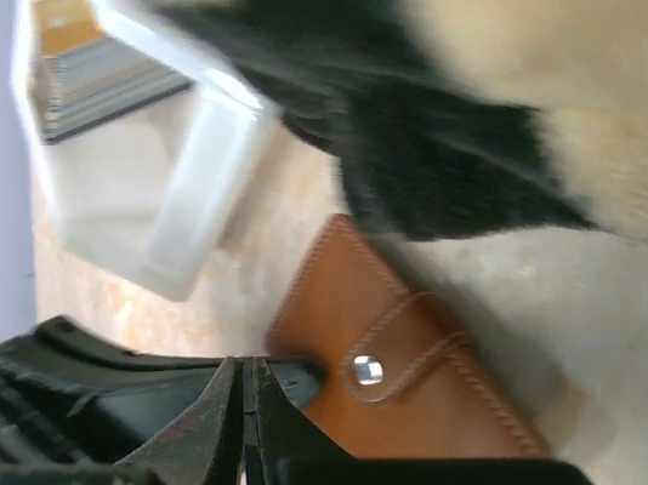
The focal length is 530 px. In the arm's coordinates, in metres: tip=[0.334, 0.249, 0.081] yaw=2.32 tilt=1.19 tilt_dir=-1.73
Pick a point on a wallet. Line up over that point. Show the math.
Wallet: pixel (409, 403)
Going straight down, the gripper lands at: (355, 354)
Error right in the image: about 0.016 m
Error up in the image: about -0.014 m
Image right, in the arm's axes = (cos(yaw), sin(yaw)) = (cos(2.32), sin(2.32)) = (-0.681, 0.732)
Image up, in the arm's axes = (-sin(yaw), cos(yaw)) = (-0.732, -0.681)
Move = error right * image right + error up * image up = 0.016 * (-0.681, 0.732) + (-0.014) * (-0.732, -0.681) = (-0.001, 0.021) m
New position = tip + move = (0.334, 0.249) + (-0.001, 0.021) = (0.333, 0.270) m
Length of the move = sqrt((-0.001)^2 + 0.021^2) = 0.021 m
Already lined up (within 0.02 m)? 0.021 >= 0.02, so no
